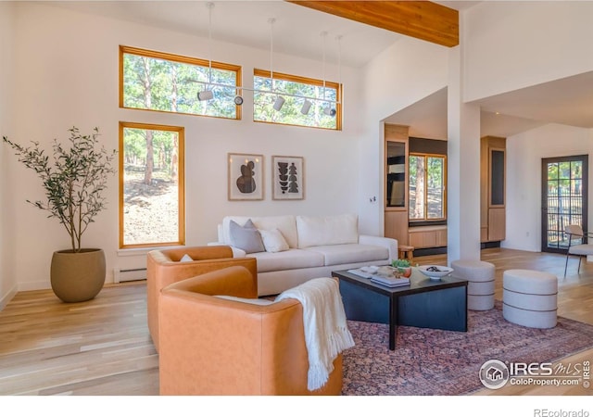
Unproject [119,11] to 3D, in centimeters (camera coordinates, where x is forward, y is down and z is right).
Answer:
(432, -257, -231)

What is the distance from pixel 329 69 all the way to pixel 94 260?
15.7ft

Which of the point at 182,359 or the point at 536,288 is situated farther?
the point at 536,288

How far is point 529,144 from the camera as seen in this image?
23.2 ft

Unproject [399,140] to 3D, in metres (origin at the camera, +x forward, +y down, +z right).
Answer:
(6.11, -1.26, 1.90)

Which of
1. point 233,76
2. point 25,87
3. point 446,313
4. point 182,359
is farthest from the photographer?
point 233,76

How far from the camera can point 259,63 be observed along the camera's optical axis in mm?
5402

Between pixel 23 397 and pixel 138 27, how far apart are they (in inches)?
179

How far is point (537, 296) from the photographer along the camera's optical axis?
2914 mm

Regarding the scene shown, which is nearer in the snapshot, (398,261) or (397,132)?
(398,261)

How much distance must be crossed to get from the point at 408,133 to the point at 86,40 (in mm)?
5283

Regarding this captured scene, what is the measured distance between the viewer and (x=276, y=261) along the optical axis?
3.86 m

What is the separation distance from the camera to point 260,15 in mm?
4422

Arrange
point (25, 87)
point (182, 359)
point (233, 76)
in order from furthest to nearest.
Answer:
point (233, 76) → point (25, 87) → point (182, 359)

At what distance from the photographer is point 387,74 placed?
560cm

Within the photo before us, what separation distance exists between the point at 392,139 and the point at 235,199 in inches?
119

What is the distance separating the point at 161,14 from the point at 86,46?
1.08 m

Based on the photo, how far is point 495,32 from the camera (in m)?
4.02

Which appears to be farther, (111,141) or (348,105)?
(348,105)

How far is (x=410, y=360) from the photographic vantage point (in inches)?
92.4

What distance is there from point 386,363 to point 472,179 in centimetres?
310

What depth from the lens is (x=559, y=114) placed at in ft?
15.9

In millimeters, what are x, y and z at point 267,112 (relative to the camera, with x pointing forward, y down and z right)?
(5543, -1605, -488)
